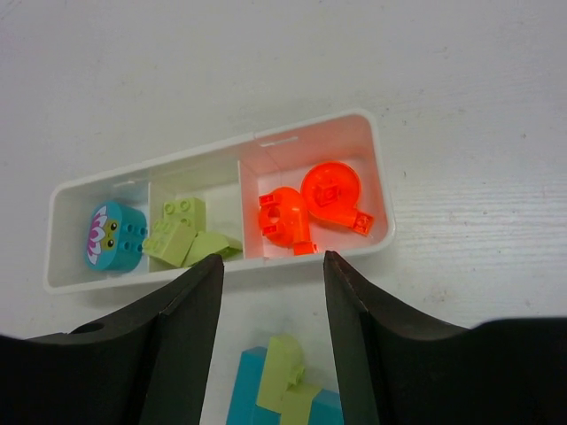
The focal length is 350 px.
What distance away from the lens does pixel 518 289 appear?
234 mm

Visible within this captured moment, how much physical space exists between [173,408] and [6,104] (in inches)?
21.78

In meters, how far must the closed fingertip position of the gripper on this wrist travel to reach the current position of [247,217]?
0.126

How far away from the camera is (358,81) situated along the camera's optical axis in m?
0.307

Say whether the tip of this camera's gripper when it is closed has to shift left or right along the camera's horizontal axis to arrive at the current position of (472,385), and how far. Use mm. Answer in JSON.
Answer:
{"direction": "right", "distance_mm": 26}

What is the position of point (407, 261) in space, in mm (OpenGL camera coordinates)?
(91, -35, -260)

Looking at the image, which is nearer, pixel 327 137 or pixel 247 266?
pixel 247 266

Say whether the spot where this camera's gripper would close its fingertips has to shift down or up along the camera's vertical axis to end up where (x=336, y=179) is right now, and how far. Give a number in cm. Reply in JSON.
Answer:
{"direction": "up", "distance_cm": 4.7}

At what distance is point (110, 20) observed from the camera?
17.16 inches

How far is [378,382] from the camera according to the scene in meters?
0.063

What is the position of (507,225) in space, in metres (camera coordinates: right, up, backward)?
(0.156, -0.007, -0.245)

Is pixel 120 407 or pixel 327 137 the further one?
pixel 327 137

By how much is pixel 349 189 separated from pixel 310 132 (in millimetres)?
52

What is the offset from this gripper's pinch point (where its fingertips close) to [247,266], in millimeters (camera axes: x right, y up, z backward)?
(-20, -15, -83)

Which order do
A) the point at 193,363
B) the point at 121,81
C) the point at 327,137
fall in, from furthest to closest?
the point at 121,81
the point at 327,137
the point at 193,363

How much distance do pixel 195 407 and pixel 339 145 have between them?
21.3 centimetres

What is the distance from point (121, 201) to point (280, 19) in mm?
240

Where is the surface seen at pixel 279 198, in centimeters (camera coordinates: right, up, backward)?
(-0.4, 1.3, -27.3)

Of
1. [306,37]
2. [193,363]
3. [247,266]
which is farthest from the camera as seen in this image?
[306,37]

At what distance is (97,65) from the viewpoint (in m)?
0.423

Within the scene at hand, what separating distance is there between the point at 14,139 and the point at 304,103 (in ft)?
1.263

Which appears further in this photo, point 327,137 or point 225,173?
point 225,173

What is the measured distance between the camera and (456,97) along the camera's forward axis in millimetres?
276

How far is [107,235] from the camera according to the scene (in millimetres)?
309

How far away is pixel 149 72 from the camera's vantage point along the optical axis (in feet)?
1.289

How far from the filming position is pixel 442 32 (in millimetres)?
293

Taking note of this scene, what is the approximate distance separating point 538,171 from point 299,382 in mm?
228
